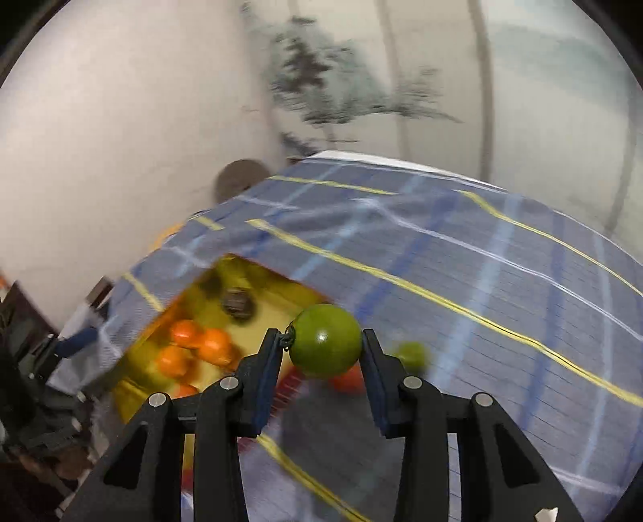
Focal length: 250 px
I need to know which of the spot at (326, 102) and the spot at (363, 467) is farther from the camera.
spot at (326, 102)
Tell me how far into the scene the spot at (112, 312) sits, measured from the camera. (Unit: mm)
362
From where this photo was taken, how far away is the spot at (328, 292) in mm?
289
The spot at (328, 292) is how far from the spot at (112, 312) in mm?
435
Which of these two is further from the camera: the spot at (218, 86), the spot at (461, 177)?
spot at (218, 86)
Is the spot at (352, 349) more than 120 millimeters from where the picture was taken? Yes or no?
No.
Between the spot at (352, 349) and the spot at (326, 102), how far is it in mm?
1420
